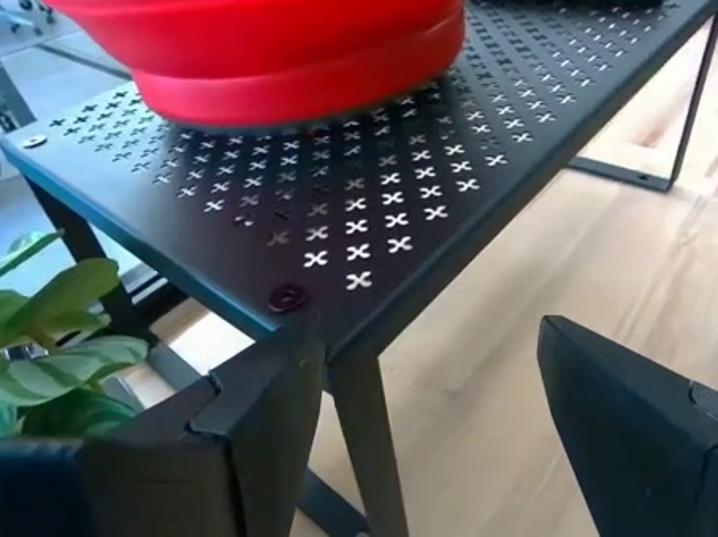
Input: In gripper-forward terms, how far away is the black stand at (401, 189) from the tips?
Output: Around 64 mm.
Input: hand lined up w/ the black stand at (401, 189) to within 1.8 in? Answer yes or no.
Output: Yes.
